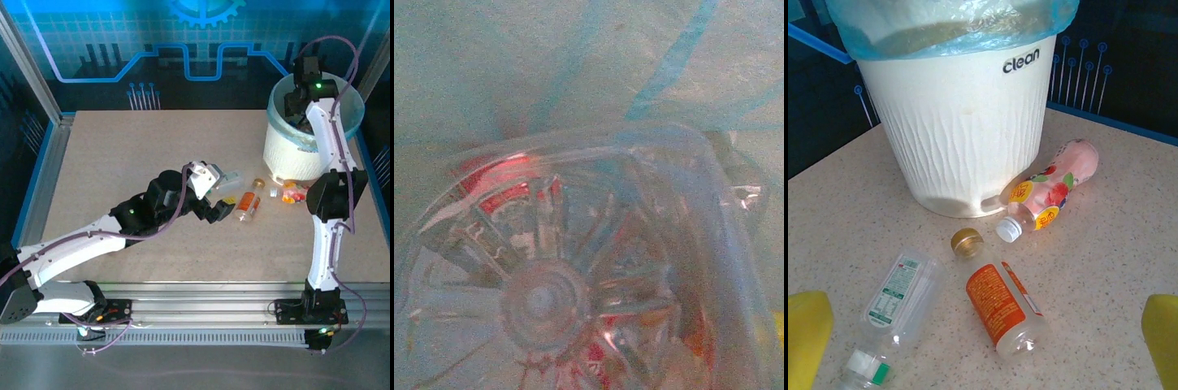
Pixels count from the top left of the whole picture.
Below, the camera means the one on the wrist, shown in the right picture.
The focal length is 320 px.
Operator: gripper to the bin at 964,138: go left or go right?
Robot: left
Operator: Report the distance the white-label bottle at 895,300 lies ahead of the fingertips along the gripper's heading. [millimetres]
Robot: 170 millimetres
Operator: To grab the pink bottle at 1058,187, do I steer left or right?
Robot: right
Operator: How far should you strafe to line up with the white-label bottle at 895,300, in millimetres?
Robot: left: 92 millimetres
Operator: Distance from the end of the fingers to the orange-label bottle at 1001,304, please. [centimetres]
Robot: 23.6 centimetres
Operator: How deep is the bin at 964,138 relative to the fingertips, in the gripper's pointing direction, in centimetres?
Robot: 29.1 centimetres
